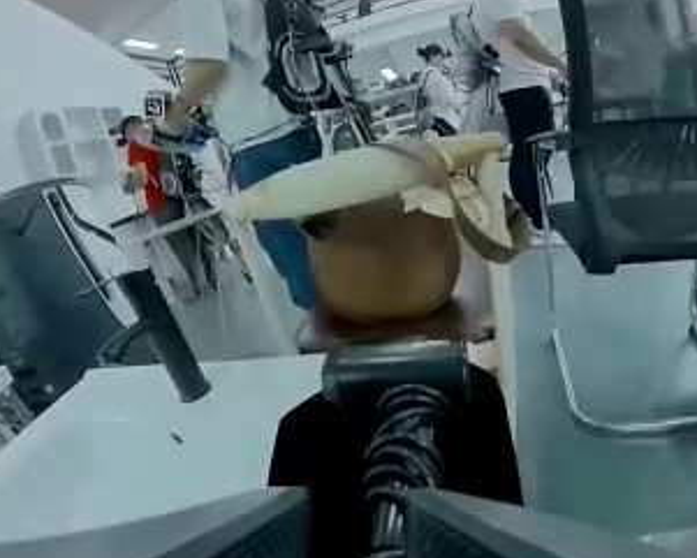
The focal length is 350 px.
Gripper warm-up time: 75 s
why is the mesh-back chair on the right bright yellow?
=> It isn't yellow, the chair on the right is black or dark grey.
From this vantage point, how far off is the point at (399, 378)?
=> About 250 mm.
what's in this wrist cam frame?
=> A tilted indoor view over a white tabletop, with a brown rounded object and a pale elongated object ahead, a dark mesh-back chair on the right and several people standing in the background.
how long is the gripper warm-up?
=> The gripper warm-up is 75 s.
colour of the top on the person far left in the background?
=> Red
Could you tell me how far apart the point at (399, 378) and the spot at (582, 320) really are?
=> About 1138 mm.
